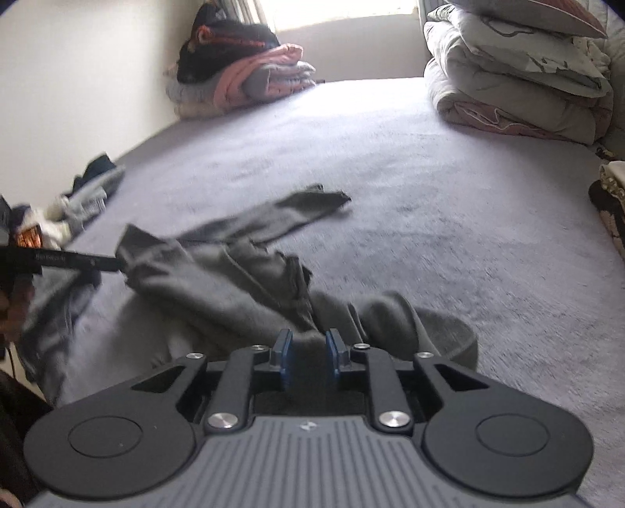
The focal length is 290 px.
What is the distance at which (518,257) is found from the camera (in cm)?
25.5

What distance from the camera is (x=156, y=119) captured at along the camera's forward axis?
72.35 inches

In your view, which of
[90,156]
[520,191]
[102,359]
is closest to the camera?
[102,359]

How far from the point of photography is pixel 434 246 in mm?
298

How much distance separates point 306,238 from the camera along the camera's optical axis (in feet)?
1.167

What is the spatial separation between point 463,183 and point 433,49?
636 millimetres

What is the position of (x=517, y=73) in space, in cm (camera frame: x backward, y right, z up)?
(-41.6, 46.8, 42.9)

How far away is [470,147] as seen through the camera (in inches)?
18.80

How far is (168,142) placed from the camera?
109.5 centimetres

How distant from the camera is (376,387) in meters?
0.071

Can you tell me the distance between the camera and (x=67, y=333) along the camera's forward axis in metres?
0.289

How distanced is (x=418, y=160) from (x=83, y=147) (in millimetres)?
1994

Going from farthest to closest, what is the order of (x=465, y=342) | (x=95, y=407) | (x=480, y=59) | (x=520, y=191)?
(x=480, y=59)
(x=520, y=191)
(x=465, y=342)
(x=95, y=407)

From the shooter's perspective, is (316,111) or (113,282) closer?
(113,282)

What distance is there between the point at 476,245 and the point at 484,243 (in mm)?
12

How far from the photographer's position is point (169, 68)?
134.7 cm

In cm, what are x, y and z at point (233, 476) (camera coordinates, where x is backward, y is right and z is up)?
(-4.2, -1.4, -3.9)

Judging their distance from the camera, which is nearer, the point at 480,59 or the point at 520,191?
the point at 520,191

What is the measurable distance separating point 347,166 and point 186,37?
2.583 metres

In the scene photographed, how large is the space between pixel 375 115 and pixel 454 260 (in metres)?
0.627

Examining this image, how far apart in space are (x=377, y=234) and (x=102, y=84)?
2.190 metres

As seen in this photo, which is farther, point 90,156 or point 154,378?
point 90,156

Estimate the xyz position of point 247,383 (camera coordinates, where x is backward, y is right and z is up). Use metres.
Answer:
(-0.073, -0.017, -0.032)
